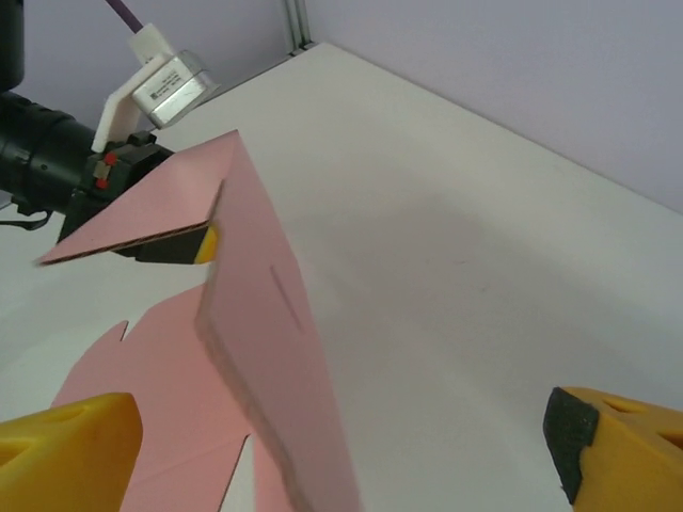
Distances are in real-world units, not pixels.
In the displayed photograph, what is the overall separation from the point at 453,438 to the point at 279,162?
42.2cm

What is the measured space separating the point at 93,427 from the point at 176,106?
18.7 cm

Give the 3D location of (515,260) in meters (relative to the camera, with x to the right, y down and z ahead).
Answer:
(0.188, 0.006, 0.454)

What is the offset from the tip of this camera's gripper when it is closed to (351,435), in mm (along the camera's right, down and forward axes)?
(6, 122, 270)

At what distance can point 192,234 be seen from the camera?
0.24m

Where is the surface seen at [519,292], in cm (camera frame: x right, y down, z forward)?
(18.2, 3.9, 43.0)

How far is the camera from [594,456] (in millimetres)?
79

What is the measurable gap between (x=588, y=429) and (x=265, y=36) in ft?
2.89

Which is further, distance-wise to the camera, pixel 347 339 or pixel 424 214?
pixel 424 214

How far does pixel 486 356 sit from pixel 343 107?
449mm

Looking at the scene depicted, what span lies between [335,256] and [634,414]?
41.4 centimetres

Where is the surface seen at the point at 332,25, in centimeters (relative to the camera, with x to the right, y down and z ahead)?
(-2.1, -42.8, 76.9)

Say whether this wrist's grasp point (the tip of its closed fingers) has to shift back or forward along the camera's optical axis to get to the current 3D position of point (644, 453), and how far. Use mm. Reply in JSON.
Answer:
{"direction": "back", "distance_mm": 27}

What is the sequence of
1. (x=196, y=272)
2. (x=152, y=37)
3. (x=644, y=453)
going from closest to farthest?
(x=644, y=453) → (x=152, y=37) → (x=196, y=272)

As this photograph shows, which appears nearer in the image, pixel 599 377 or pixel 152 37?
pixel 152 37

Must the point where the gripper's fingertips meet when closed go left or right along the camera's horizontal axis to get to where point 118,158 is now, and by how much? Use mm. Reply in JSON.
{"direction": "left", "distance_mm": 121}

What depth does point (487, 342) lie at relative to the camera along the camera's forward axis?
402 millimetres

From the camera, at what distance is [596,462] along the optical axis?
7.8 cm

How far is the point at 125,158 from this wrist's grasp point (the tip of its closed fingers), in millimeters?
196

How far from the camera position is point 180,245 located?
24.8 centimetres

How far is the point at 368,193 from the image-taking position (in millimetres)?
540

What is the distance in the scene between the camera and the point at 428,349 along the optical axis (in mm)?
405

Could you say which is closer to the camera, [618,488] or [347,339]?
[618,488]

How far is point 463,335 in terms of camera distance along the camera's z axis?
0.41m

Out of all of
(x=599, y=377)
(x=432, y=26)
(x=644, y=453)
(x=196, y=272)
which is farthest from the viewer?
(x=432, y=26)

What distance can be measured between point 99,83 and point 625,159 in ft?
2.53

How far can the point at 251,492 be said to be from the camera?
345 millimetres
